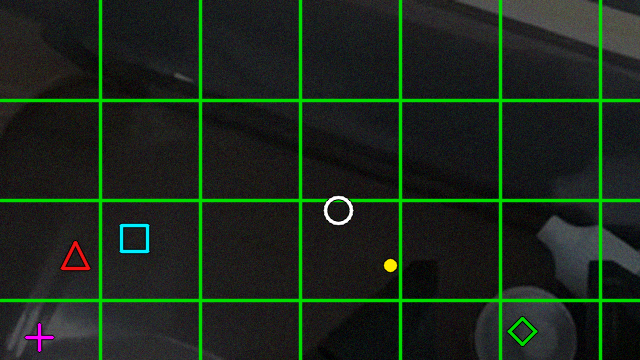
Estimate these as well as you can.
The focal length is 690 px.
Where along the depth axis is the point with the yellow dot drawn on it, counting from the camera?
approx. 15.5 cm

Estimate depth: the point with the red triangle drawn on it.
approx. 16.9 cm

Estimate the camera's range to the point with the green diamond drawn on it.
approx. 10.7 cm

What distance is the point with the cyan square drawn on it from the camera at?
approx. 16.7 cm

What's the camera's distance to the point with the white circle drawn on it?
approx. 16.0 cm

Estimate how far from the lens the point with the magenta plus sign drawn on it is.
approx. 16.7 cm

